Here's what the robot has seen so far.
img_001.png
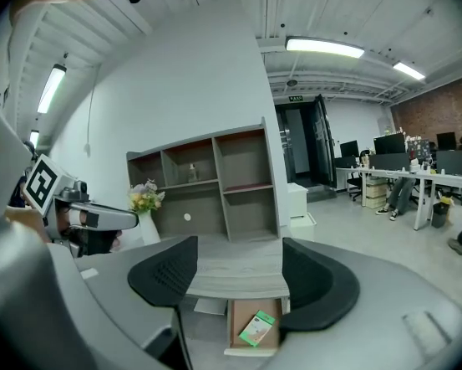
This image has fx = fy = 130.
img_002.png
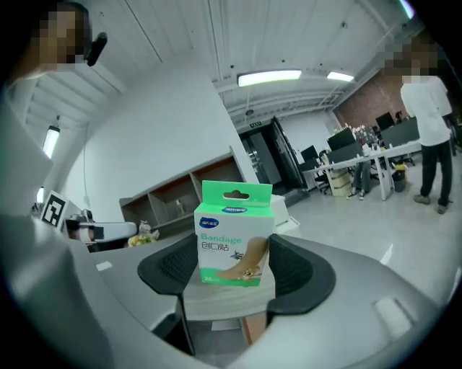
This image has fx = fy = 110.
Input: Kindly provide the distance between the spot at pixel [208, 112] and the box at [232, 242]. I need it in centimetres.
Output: Approximately 85.9 centimeters.
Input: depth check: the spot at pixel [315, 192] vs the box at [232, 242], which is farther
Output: The spot at pixel [315, 192].
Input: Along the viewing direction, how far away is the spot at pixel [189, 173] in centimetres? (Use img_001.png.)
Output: Approximately 68.1 centimeters.
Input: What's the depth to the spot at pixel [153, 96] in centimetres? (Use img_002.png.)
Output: Approximately 73.8 centimeters.
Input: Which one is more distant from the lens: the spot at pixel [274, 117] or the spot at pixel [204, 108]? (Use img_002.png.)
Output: The spot at pixel [274, 117].
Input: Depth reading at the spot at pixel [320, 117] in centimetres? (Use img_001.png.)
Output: Approximately 242.9 centimeters.
